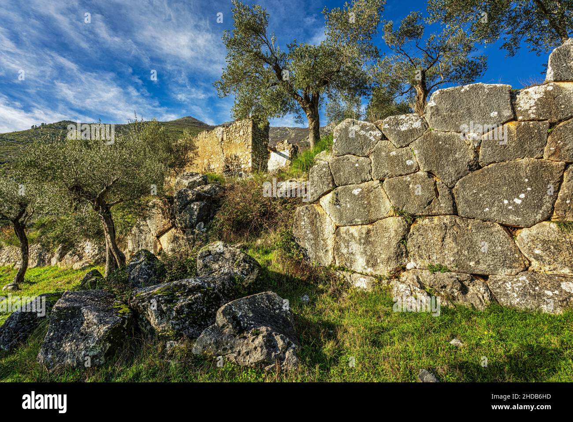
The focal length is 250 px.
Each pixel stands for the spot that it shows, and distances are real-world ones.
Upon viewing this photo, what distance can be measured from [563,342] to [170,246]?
40.4ft

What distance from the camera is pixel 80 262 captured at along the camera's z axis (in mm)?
16031

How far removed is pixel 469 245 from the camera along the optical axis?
6.25m

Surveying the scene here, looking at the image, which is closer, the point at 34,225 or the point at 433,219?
the point at 433,219

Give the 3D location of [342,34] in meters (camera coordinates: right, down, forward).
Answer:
(2.95, -9.34, 13.35)

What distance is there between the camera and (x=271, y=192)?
34.2ft

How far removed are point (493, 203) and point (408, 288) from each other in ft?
9.55

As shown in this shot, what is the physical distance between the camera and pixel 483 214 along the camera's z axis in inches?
245

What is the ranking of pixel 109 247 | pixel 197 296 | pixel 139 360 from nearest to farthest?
pixel 139 360 → pixel 197 296 → pixel 109 247

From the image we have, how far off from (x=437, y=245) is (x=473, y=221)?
3.34ft

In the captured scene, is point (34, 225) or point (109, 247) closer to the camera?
point (109, 247)

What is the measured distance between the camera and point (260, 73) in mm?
14602

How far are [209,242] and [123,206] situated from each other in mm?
5655

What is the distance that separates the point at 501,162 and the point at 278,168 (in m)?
8.85

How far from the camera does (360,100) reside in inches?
593

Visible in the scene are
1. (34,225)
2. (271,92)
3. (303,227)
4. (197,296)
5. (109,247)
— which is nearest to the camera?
(197,296)

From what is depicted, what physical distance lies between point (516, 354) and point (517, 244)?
2.84m

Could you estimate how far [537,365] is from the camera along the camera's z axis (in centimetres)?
399

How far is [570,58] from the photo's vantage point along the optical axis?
18.8 feet

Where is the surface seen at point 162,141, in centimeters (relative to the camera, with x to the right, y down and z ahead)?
(-1110, -625, 2264)

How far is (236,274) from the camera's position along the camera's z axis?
678 cm

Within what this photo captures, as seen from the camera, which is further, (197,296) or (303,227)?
(303,227)

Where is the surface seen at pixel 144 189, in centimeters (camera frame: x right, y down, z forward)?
(-687, -104, 1219)
